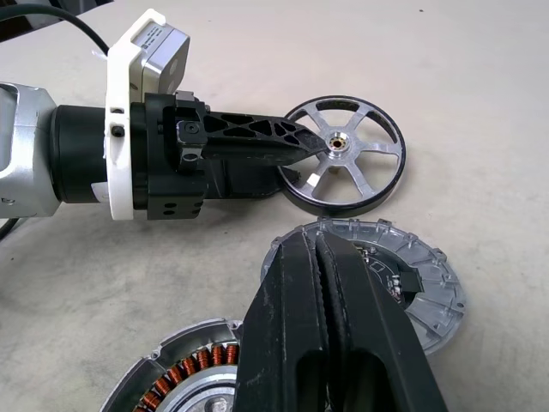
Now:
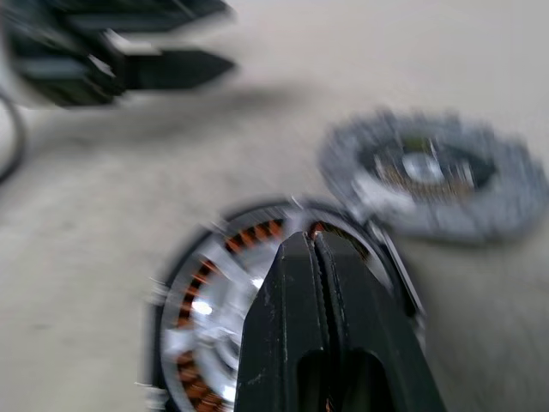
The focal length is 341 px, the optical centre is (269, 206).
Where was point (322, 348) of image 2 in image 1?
on the gripper
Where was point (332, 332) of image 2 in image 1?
on the gripper
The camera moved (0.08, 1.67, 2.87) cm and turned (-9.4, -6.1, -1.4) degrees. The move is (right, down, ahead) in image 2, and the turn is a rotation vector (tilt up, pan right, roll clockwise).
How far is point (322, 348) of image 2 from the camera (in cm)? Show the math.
Match in image 1: it moves with the camera, so can't triangulate
Depth ≈ 5.7 cm
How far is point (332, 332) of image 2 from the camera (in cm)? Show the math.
Match in image 1: it moves with the camera, so can't triangulate
Depth ≈ 6.2 cm
